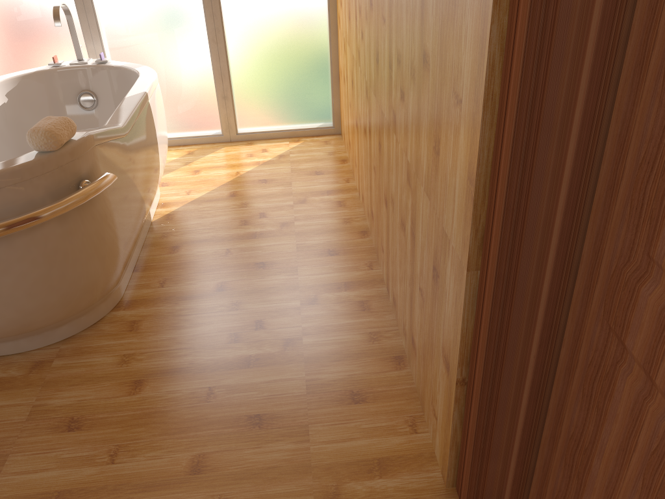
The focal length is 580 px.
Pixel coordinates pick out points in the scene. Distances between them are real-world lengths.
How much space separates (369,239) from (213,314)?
78cm

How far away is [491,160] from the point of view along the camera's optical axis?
994 mm

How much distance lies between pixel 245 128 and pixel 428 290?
2.46 m

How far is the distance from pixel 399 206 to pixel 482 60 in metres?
0.89

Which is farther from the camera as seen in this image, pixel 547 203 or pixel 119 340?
pixel 119 340

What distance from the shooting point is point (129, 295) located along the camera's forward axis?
2228mm

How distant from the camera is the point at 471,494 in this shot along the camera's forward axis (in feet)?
4.46

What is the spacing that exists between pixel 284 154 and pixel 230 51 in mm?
685

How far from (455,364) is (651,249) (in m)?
0.56

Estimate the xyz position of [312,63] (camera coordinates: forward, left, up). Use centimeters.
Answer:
(346, 12, 111)

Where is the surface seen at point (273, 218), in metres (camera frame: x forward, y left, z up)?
(2.72, 0.28, 0.15)

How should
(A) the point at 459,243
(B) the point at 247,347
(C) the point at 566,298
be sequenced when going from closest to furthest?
1. (C) the point at 566,298
2. (A) the point at 459,243
3. (B) the point at 247,347

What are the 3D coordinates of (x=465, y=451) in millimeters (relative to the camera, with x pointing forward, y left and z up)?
(1329, -307, -467)

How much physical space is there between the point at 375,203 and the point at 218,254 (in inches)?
27.9

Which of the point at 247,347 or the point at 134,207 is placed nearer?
the point at 247,347

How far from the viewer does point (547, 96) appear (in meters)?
0.86

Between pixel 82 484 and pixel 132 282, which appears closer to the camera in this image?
pixel 82 484

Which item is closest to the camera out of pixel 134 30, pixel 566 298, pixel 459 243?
pixel 566 298

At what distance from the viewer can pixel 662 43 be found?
28.2 inches

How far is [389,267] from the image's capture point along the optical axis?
208 cm

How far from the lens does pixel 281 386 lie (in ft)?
5.84

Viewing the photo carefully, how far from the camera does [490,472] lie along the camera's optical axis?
4.32 feet

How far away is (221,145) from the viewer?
3561 millimetres
